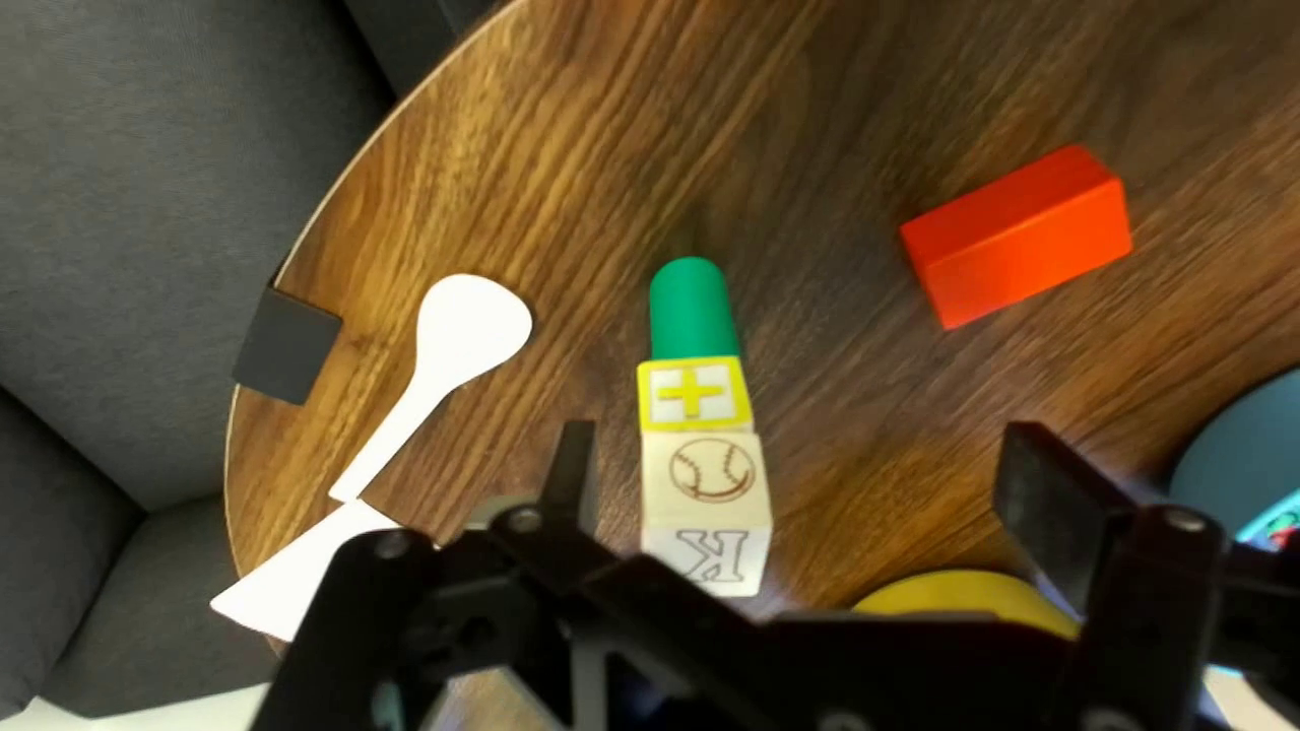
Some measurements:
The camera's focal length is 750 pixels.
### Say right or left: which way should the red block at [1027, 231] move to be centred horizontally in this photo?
left

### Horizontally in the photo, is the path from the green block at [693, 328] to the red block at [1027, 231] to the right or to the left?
right

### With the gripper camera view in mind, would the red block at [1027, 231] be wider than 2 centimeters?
Yep.

